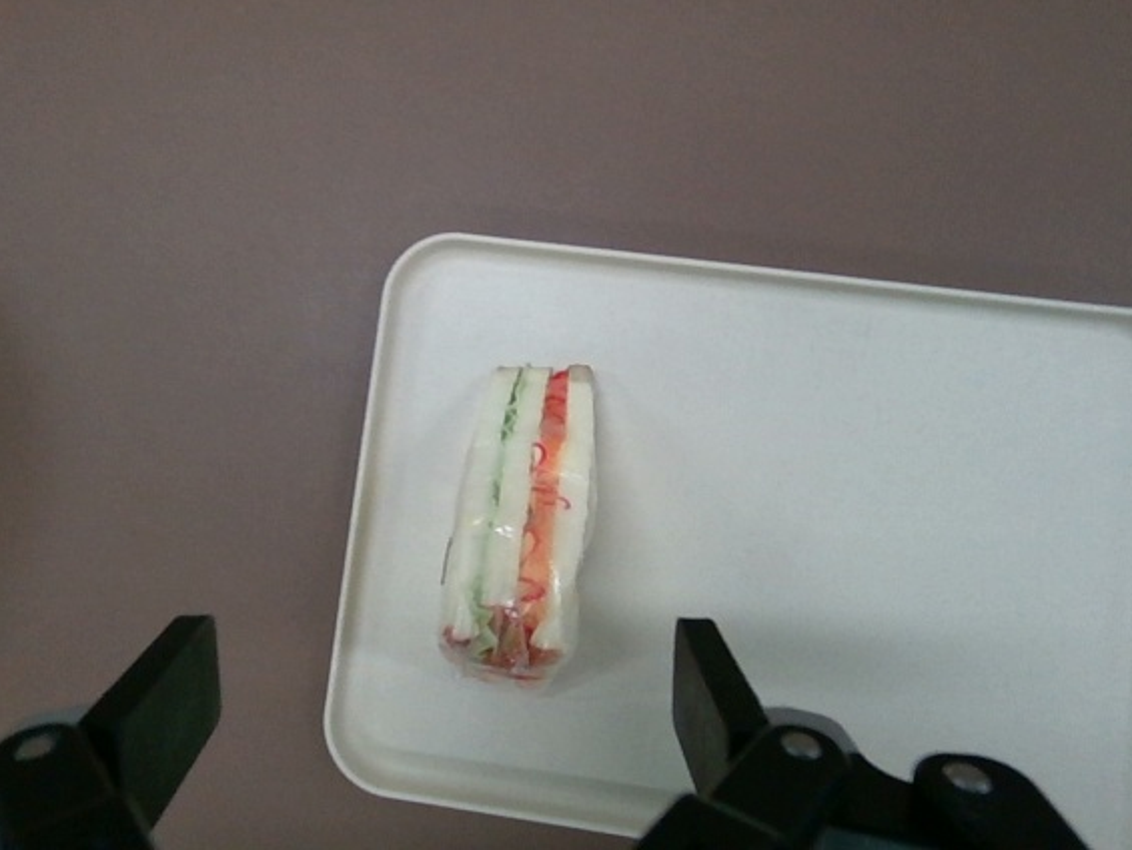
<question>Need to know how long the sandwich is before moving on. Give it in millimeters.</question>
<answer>137</answer>
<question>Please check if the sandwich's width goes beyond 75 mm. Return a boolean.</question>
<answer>false</answer>
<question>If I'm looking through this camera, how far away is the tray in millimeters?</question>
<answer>357</answer>
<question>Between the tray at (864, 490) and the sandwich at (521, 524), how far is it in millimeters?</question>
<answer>164</answer>
